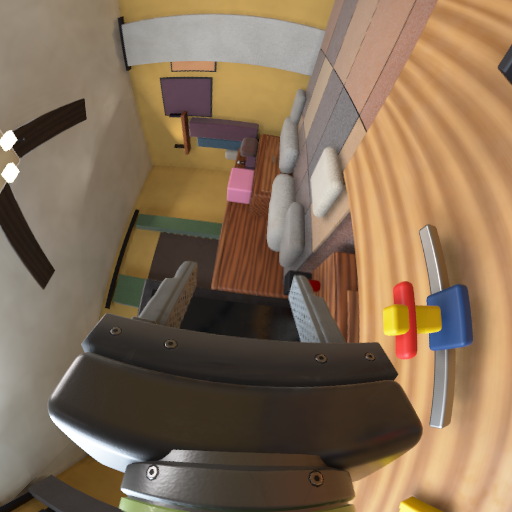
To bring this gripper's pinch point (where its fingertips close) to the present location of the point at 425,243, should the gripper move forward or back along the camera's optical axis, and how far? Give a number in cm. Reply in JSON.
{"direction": "forward", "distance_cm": 3.6}

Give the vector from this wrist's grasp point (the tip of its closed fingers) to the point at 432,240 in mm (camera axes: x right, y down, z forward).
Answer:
(200, -35, 26)

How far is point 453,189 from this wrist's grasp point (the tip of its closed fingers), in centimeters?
27.2

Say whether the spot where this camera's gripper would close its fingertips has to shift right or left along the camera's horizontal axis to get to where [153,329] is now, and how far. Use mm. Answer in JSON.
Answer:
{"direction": "left", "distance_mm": 27}

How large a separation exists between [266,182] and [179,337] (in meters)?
2.185

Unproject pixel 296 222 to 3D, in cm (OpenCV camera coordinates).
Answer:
(28.7, -23.8, 155.0)

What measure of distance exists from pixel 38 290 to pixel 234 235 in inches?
78.14

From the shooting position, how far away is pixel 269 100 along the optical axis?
7.214ft

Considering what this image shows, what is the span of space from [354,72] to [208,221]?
2.542 m

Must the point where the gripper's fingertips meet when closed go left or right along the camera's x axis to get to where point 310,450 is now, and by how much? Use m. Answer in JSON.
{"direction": "right", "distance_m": 0.021}

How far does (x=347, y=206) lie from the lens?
3.053 feet

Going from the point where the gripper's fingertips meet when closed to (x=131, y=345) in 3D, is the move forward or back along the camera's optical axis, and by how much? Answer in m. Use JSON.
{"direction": "back", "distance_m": 0.103}

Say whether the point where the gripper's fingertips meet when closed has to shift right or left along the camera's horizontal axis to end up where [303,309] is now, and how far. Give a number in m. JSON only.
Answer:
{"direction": "right", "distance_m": 0.037}

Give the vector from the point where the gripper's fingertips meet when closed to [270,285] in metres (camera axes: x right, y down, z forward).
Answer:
(0.146, 0.261, 1.930)

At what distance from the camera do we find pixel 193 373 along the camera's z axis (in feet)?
0.183

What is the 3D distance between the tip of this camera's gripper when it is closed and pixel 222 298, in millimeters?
828

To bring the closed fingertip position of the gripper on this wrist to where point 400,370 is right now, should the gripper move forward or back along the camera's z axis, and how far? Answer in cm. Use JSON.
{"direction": "forward", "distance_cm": 7.8}

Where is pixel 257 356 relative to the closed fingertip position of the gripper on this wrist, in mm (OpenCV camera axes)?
(9, 14, -96)

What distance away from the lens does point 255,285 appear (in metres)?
2.073

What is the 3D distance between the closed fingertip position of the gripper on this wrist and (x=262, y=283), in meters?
1.944
